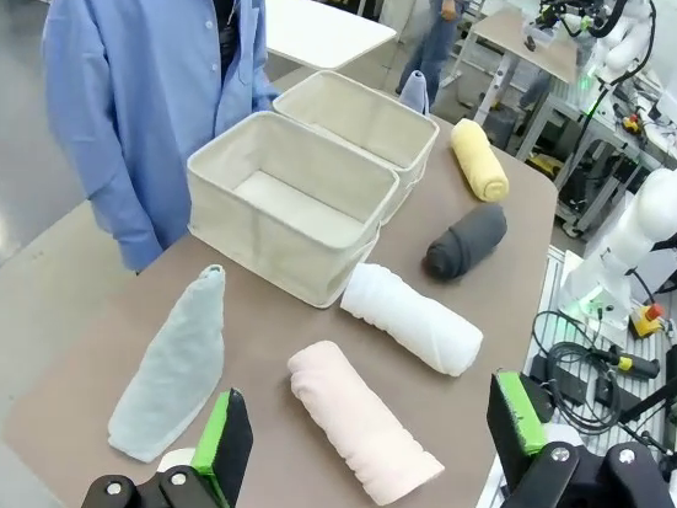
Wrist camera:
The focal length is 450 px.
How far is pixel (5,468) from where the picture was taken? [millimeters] 1015
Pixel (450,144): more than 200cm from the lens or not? No.
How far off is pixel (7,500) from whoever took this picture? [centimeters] 95.4
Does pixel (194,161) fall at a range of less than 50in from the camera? Yes.
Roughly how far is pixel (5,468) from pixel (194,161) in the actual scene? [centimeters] 124.1
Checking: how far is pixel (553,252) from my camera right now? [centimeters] 113.8
